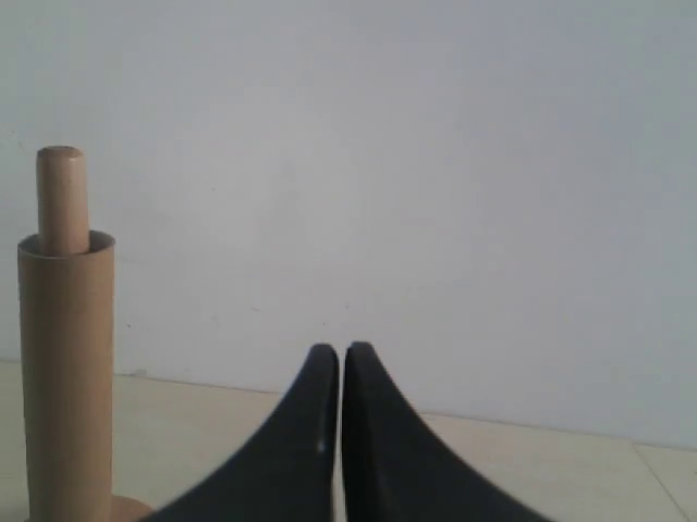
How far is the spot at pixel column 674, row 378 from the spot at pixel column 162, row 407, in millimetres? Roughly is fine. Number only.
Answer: 572
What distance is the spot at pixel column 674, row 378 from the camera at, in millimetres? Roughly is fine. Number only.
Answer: 609
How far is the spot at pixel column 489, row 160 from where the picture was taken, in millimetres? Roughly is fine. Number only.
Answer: 535
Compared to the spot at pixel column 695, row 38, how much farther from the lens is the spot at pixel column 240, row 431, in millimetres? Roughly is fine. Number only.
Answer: 83
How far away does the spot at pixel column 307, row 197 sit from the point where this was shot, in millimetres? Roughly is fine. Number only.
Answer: 557
